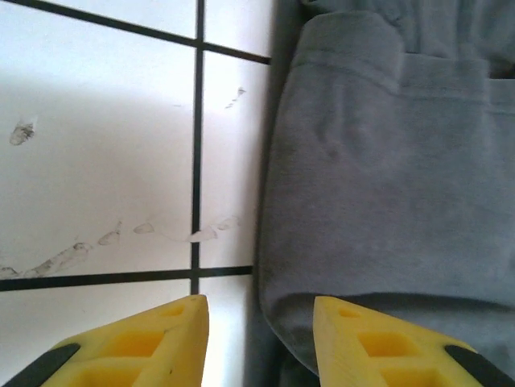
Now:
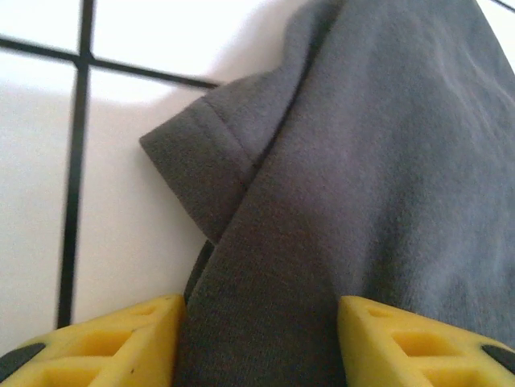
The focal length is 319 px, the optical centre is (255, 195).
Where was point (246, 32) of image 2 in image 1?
out of view
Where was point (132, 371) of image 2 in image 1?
on the gripper
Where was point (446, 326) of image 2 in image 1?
on the gripper
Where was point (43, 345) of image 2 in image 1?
on the gripper
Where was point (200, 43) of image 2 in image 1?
out of view
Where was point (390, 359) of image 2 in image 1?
on the gripper
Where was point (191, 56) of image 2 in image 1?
out of view
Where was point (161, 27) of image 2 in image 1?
out of view
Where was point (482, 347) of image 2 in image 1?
on the gripper
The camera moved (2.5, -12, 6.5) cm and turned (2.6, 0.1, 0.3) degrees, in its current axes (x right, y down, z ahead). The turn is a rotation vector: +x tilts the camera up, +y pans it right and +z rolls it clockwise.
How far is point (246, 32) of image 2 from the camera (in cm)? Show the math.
Match in image 1: out of view, so can't triangulate
Depth by eye ≈ 11.7 cm
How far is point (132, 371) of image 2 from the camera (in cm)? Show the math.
Match in image 1: it moves with the camera, so can't triangulate
Depth by eye ≈ 5.8 cm
